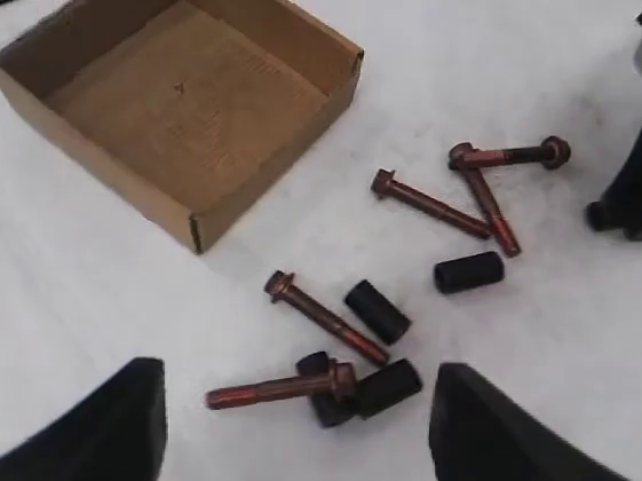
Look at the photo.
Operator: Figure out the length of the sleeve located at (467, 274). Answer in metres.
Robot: approx. 0.04 m
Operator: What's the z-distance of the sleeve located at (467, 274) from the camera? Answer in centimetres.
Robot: approx. 30 cm
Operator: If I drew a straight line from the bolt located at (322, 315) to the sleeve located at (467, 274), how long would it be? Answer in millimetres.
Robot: approx. 80 mm
